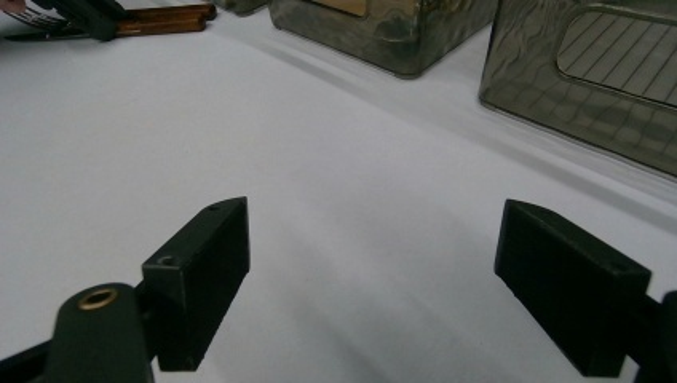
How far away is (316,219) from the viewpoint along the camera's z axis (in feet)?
0.52

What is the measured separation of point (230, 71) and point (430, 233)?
7.56 inches

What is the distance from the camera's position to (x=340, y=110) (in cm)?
20.9

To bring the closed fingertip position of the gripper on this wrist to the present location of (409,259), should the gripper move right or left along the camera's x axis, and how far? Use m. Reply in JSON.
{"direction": "right", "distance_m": 0.020}

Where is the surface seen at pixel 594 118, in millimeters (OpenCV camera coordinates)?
(120, -34, 161)

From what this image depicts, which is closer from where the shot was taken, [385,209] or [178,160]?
[385,209]

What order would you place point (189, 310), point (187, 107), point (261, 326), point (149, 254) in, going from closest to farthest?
point (189, 310), point (261, 326), point (149, 254), point (187, 107)

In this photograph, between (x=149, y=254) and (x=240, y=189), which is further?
(x=240, y=189)

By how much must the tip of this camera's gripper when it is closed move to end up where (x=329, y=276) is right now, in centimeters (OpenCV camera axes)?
(-1.2, 2.8, 2.7)

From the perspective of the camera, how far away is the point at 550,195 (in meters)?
0.15

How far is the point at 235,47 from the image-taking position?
27.9cm

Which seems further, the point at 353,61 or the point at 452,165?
the point at 353,61

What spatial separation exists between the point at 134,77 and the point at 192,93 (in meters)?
0.06

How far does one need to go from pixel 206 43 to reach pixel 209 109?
9.9 cm

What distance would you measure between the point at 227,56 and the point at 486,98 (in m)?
0.19

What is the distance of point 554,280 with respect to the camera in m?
0.08

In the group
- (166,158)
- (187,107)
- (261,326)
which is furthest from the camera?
(187,107)

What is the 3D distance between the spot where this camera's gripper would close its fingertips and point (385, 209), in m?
0.05

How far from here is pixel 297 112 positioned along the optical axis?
213mm

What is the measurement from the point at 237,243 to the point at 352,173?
96 millimetres

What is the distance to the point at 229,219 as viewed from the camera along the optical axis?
0.271ft

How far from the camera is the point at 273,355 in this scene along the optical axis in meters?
0.12

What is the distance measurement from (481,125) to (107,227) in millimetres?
199

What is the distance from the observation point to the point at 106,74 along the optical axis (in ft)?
0.90

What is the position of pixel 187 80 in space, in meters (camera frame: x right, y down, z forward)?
(-0.110, -0.081, 0.253)

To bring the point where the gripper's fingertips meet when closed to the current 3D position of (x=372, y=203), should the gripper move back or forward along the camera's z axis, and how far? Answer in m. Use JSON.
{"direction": "forward", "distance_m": 0.049}

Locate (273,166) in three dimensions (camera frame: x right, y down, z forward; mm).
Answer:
(-34, -13, 184)
